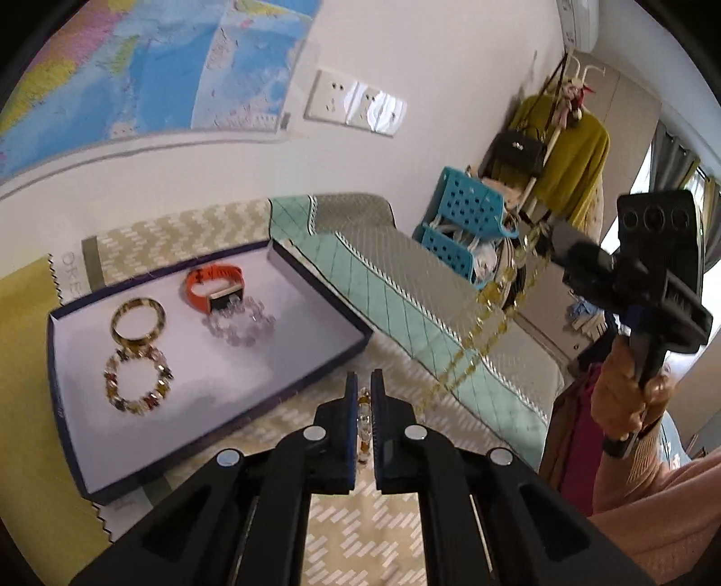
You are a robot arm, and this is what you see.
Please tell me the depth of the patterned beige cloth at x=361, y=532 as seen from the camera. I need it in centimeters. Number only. 15.8
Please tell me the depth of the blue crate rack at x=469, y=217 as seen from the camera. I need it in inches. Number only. 31.9
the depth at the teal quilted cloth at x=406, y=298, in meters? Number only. 0.399
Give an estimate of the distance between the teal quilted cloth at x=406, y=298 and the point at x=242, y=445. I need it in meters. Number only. 0.296
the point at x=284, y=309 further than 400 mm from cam Nope
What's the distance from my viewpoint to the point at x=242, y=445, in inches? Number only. 7.1
